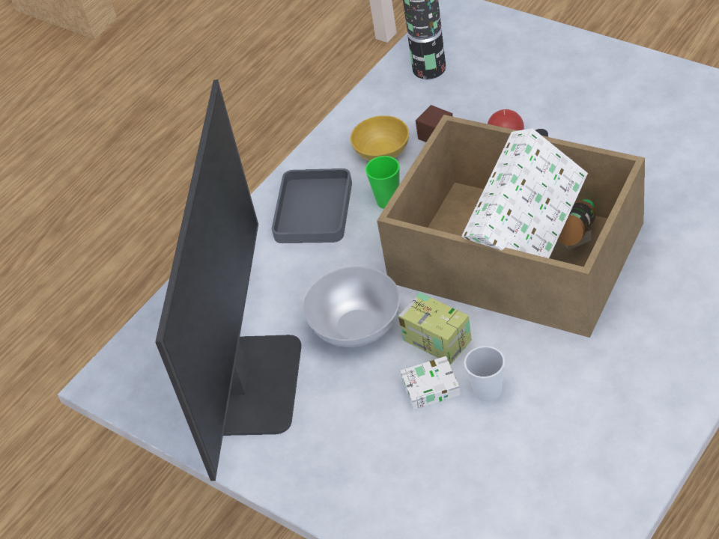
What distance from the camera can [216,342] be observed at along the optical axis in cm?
217.7

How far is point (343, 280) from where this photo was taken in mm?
2505

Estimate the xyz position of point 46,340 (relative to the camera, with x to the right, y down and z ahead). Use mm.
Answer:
(-794, 182, 3405)

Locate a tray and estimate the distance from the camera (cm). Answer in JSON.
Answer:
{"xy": [312, 206], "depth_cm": 270.9}

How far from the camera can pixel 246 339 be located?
2485 mm

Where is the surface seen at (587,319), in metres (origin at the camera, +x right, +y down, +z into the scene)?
(0.400, 0.087, 2.351)

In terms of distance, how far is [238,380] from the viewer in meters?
2.367

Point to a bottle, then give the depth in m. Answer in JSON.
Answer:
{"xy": [577, 222], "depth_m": 2.409}

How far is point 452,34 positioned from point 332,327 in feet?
2.879

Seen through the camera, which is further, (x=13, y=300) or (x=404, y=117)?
(x=13, y=300)

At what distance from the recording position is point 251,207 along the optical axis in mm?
2464

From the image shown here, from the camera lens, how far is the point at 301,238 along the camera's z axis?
103.82 inches

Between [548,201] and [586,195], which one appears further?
[586,195]

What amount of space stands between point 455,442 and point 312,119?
1749 mm

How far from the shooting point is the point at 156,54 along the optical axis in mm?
4154

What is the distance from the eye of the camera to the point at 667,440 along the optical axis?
2.219 m

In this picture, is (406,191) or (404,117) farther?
(404,117)

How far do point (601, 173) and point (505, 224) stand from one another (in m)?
0.273

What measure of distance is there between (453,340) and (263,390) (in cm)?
35.2
